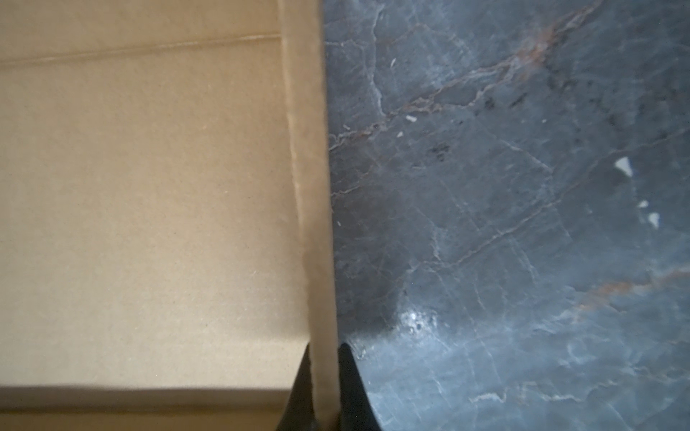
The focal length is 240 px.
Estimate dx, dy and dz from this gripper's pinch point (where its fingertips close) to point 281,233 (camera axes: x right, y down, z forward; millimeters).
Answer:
(-20, -44, 10)

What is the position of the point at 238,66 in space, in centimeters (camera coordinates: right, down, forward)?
(-3.5, -5.4, 9.4)

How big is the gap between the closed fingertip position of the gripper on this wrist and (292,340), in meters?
0.02

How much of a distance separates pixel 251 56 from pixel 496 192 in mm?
112

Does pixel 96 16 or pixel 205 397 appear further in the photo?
pixel 205 397

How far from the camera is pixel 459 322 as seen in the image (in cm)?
11.0

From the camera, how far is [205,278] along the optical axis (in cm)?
10.8

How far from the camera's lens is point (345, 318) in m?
0.11

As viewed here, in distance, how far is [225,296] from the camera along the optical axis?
0.359ft

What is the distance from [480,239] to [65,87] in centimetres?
18.2

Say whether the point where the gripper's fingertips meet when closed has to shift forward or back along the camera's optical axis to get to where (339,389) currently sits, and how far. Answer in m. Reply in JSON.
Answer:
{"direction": "back", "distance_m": 0.024}

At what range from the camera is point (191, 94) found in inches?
3.78

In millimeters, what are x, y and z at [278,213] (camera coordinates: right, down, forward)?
(-22, -1, 103)

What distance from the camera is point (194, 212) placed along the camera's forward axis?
10.4 cm

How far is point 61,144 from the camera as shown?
4.04 inches

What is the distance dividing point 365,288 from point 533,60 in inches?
4.31

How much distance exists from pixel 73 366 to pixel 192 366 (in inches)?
2.43

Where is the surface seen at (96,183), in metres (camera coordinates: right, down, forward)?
(-0.100, -0.013, 0.104)

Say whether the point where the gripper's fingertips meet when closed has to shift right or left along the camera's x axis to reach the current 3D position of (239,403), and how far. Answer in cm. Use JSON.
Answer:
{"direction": "left", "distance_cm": 4.3}

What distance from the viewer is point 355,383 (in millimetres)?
70

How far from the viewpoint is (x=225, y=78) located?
9.5 centimetres

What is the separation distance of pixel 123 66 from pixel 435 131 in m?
0.13

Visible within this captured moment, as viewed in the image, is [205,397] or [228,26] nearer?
[228,26]

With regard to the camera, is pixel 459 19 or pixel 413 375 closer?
pixel 459 19

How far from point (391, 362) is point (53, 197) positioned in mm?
168
